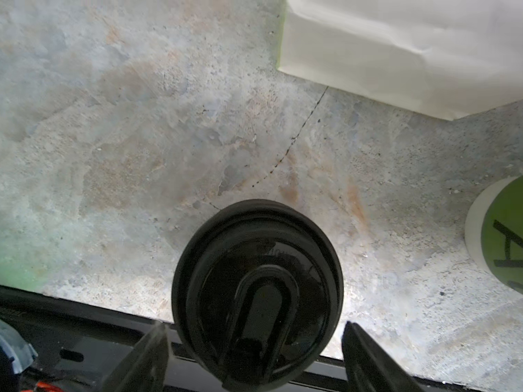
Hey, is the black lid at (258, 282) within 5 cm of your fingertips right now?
Yes.

